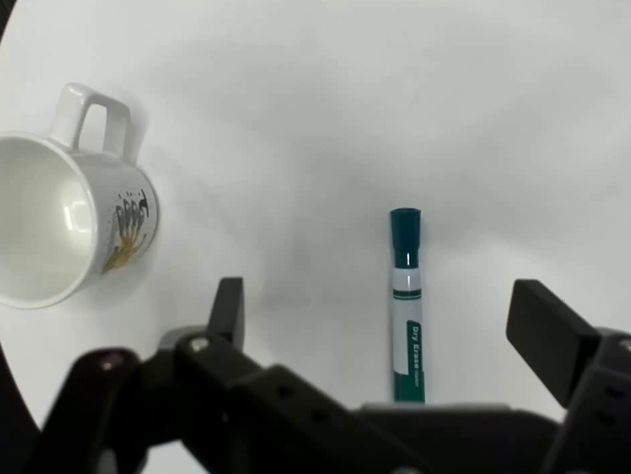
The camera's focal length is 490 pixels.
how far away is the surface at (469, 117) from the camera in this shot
Approx. 0.296 m

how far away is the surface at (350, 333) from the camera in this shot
Approx. 0.322 m

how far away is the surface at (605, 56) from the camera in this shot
Approx. 0.282 m

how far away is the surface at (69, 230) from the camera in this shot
Approx. 0.332 m

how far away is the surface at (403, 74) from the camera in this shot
Approx. 0.300 m

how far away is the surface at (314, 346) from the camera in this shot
Approx. 0.327 m

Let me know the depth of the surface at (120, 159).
Approx. 0.321 m

